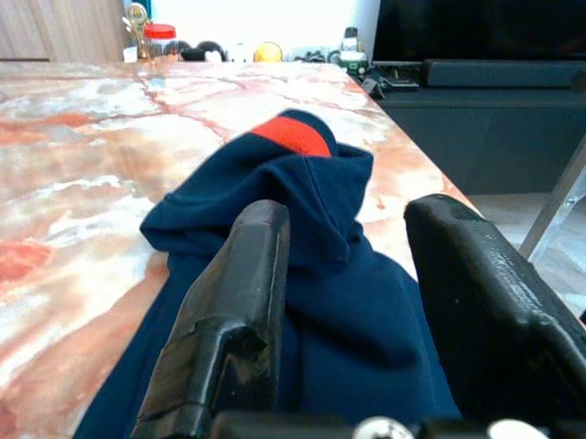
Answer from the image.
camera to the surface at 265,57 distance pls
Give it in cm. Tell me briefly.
It's about 135.2 cm away.
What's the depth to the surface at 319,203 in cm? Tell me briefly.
It's roughly 12.5 cm from the lens.
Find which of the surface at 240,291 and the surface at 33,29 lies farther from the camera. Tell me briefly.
The surface at 33,29 is farther.
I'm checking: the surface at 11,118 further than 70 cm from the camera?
no
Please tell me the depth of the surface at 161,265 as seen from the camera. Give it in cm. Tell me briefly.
22.6 cm.
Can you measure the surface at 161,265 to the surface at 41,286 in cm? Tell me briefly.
Just about 6.7 cm.
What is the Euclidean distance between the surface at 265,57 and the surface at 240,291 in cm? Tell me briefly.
It comes to 142.4 cm.
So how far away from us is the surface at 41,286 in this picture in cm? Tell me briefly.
21.0 cm from the camera.
